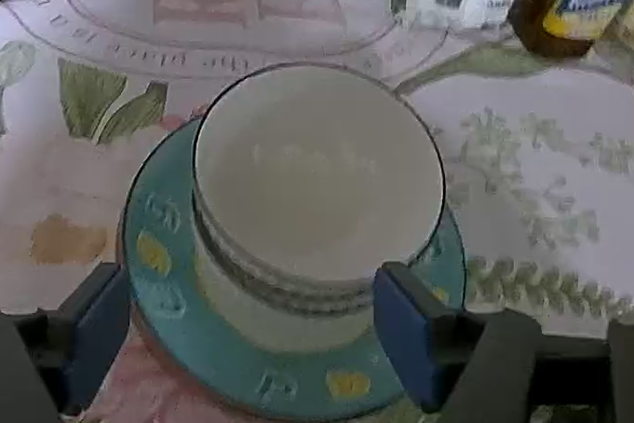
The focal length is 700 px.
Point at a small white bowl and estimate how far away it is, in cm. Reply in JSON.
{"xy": [317, 172], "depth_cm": 31.1}
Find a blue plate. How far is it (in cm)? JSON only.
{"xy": [342, 383], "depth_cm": 33.4}
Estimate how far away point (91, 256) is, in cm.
37.8
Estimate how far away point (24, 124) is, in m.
0.42
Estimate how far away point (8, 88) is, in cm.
43.6
